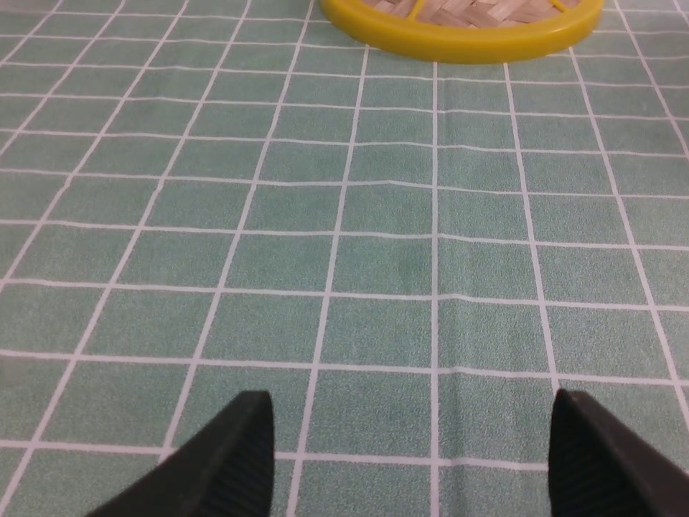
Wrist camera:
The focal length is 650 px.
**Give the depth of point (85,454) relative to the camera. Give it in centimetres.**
Close to 24.7 cm.

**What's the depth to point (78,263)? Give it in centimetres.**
It's roughly 31.9 cm from the lens.

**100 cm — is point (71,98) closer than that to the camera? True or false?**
true

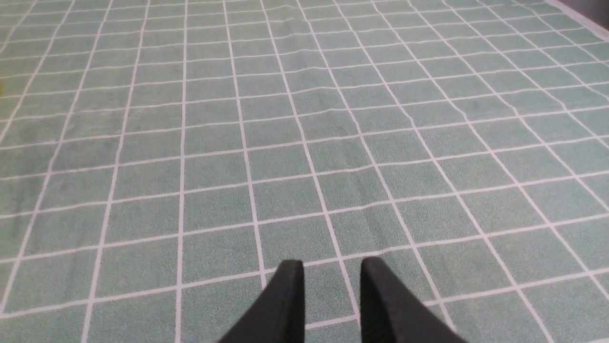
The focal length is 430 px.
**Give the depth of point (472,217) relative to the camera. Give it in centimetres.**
Close to 29.3 cm.

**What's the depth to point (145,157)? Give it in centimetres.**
It's roughly 33.7 cm from the lens.

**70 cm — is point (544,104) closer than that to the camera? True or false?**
true

